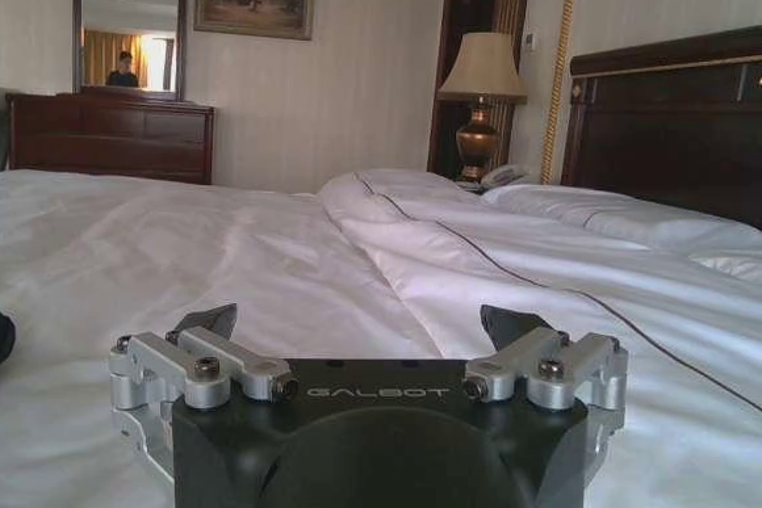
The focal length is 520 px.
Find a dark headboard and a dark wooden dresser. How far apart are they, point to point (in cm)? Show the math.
Dark headboard: at (666, 113), depth ≈ 159.9 cm
Dark wooden dresser: at (97, 134), depth ≈ 294.8 cm
Offset across the image ≈ 240.3 cm
Depth offset = 294.8 − 159.9 = 134.9 cm
Total distance = √(offset across the image² + depth offset²) = √(240.3² + 134.9²) = 275.6 cm
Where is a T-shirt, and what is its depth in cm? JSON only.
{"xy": [118, 78], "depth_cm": 332.4}
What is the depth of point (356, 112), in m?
3.63
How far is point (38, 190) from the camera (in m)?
1.31
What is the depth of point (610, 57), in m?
1.83
